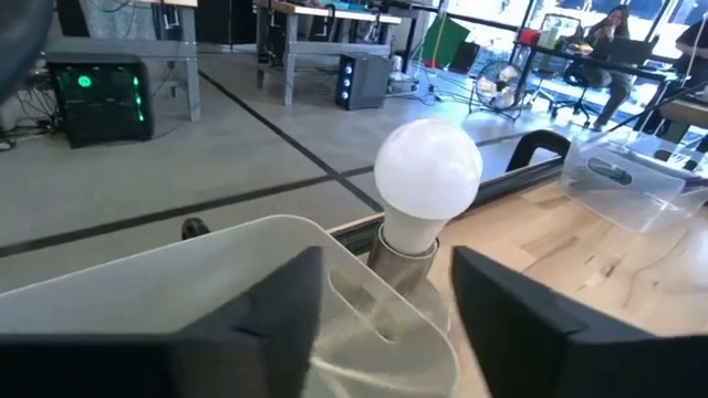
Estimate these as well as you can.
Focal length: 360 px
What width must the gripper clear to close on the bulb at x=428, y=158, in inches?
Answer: Approx. 2.5 inches.
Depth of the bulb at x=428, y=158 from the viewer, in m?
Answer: Approx. 0.182 metres.
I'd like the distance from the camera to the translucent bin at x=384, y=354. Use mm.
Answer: Approx. 191 millimetres.
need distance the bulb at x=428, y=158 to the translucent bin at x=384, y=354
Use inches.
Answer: Approx. 4.2 inches.
